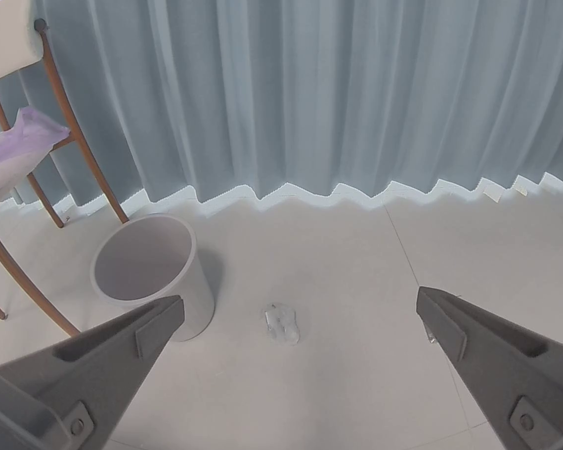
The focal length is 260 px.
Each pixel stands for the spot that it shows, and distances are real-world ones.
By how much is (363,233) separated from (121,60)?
2.944 ft

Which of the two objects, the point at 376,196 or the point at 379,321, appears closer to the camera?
the point at 379,321

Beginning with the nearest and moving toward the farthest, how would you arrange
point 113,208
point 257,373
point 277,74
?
point 257,373 < point 277,74 < point 113,208

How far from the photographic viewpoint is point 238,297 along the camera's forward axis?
0.680 meters

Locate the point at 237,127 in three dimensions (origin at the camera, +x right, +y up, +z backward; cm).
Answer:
(-14.6, 30.9, -77.5)

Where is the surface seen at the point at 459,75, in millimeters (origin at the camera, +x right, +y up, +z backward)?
(516, 415, -546)

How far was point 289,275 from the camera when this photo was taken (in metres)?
0.713

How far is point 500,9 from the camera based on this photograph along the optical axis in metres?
0.382

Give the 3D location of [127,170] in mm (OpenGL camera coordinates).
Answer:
(-592, 186, -885)

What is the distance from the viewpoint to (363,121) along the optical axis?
0.700 m

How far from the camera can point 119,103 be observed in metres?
0.637

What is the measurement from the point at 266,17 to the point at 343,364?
84.7 centimetres

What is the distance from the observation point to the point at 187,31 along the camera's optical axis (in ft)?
1.722

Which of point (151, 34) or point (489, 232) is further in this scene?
point (489, 232)

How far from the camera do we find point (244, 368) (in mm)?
549

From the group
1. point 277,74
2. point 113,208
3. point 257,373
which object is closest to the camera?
point 257,373

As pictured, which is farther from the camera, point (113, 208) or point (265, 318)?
point (113, 208)

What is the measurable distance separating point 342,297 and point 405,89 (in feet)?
1.985

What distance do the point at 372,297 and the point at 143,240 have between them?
0.584 metres

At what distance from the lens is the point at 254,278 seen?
0.717 meters

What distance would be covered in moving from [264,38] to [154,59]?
0.355 metres

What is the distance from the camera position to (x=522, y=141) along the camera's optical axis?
647mm

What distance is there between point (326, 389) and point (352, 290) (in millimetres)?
256
